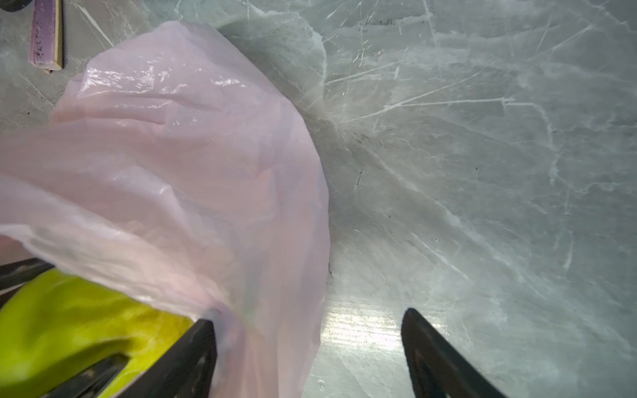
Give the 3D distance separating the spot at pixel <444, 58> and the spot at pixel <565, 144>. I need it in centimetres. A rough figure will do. 11cm
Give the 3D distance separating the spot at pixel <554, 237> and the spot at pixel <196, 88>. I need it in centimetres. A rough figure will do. 29cm
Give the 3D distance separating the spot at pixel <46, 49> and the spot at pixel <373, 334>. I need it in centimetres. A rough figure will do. 49cm
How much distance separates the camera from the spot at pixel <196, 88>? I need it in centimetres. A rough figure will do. 16cm
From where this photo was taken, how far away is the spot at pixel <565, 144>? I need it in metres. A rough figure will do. 0.17m
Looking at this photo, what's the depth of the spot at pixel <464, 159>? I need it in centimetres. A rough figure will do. 18cm
